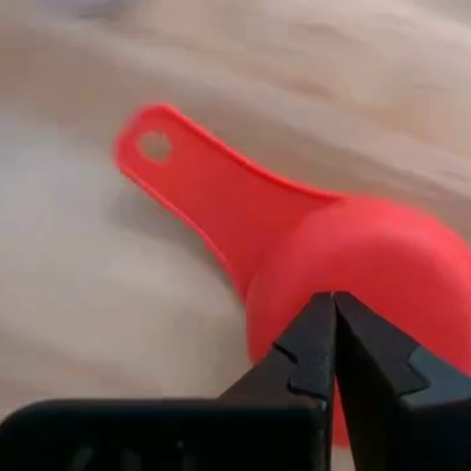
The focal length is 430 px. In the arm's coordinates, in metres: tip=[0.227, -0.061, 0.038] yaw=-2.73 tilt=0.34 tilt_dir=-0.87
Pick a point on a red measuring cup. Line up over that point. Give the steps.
Red measuring cup: pixel (394, 283)
Where the gripper would land: (337, 282)
Error right in the image ≈ 0.017 m
Error up in the image ≈ 0.004 m
Image right, in the arm's axes = (cos(yaw), sin(yaw)) = (cos(-2.73), sin(-2.73)) = (-0.916, -0.400)
Image up, in the arm's axes = (-sin(yaw), cos(yaw)) = (0.400, -0.916)
Move = error right × image right + error up × image up = 0.017 × (-0.916, -0.400) + 0.004 × (0.400, -0.916) = (-0.014, -0.010) m
New position = tip + move = (0.227, -0.061) + (-0.014, -0.010) = (0.213, -0.071) m
Length of the move = √((-0.014)² + (-0.010)²) = 0.017 m
Lined up before the move (within 0.02 m)? 0.017 < 0.02, so yes
